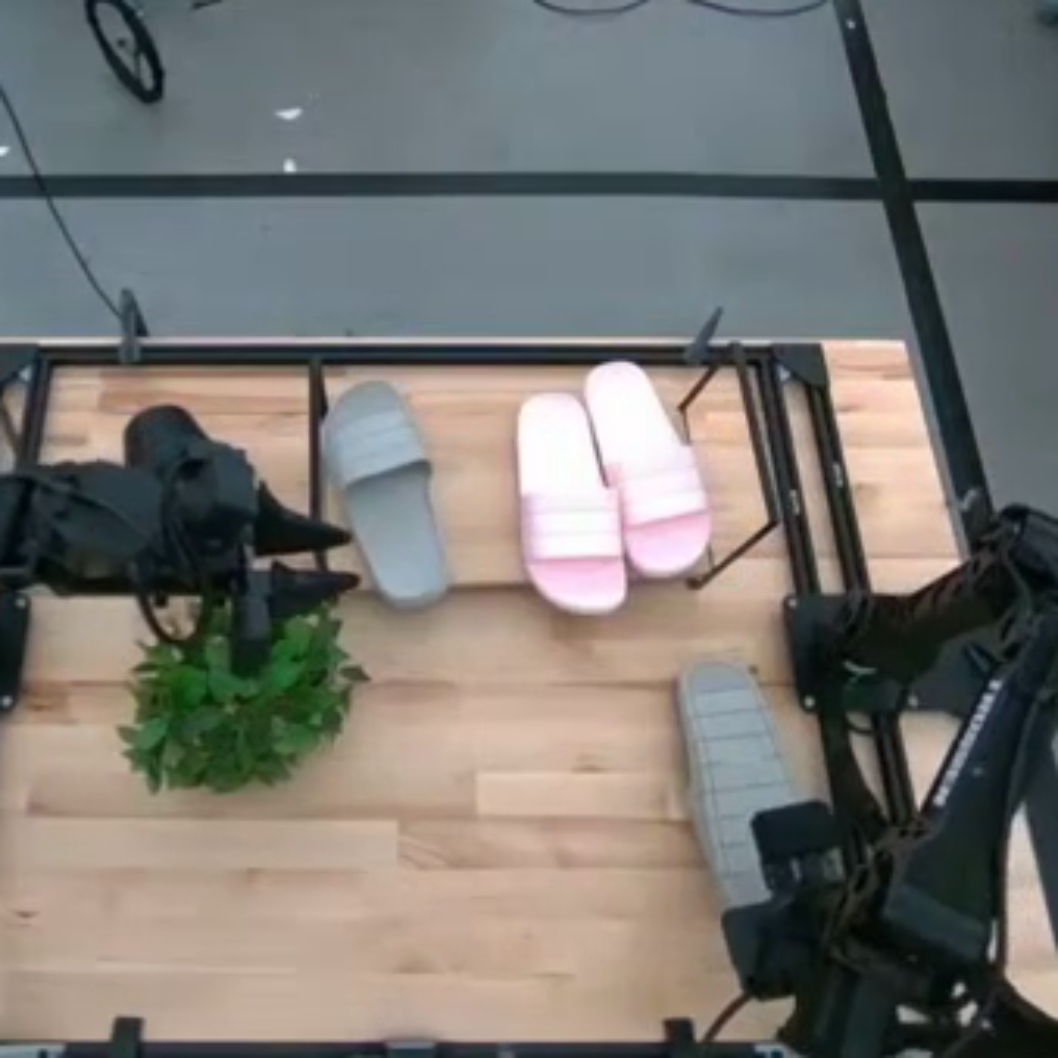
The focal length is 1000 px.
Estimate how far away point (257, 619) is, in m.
0.641
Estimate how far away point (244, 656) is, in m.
0.647
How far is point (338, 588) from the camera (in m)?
0.717
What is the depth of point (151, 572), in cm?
67.3
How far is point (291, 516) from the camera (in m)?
0.737
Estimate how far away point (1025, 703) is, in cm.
60.5
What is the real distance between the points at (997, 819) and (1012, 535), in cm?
19.0
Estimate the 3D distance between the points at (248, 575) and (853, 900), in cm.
44.4
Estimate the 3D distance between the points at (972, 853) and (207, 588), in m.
0.513
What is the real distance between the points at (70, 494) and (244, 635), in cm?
13.9
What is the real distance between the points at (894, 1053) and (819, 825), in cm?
16.2
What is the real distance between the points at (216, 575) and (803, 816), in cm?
50.6
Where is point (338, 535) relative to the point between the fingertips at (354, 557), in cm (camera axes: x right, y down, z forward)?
-1.2, -1.6, 0.9
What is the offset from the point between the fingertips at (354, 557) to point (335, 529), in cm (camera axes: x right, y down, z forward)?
-1.4, -2.1, 0.6
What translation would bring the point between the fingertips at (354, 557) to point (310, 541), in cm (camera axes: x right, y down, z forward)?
-3.3, -1.1, 1.2
